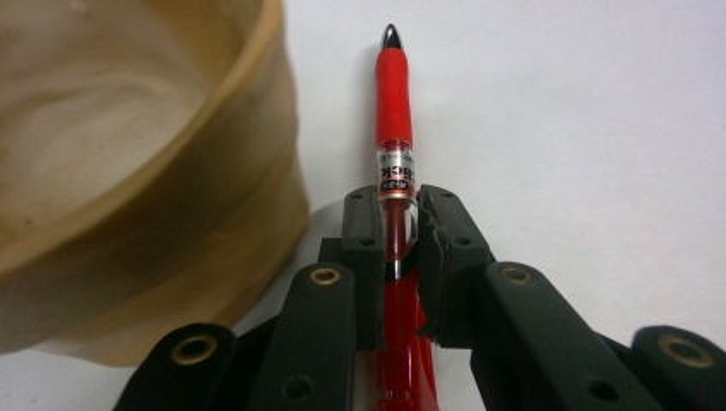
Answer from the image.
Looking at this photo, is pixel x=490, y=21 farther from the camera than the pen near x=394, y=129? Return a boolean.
True

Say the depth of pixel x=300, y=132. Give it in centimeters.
~13.1 centimeters

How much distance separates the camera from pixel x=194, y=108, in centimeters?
~11.5 centimeters

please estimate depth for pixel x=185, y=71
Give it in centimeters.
~10.0 centimeters

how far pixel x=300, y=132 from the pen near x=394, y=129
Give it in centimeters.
~4.3 centimeters

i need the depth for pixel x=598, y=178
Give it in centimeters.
~13.5 centimeters

